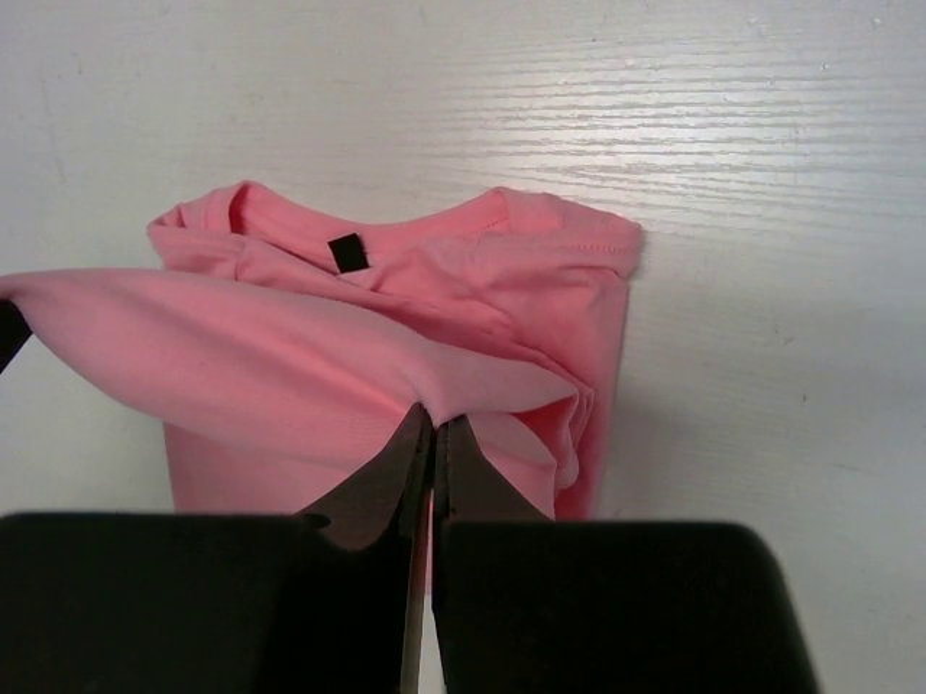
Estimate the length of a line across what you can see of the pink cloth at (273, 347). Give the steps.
True size ≈ 21.2 cm
Edges: (47, 344), (618, 353)
Apparent size = √((618 − 47)² + (353 − 344)²) = 571 px
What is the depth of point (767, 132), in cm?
20.4
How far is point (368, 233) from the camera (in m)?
0.266
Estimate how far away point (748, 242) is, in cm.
21.3
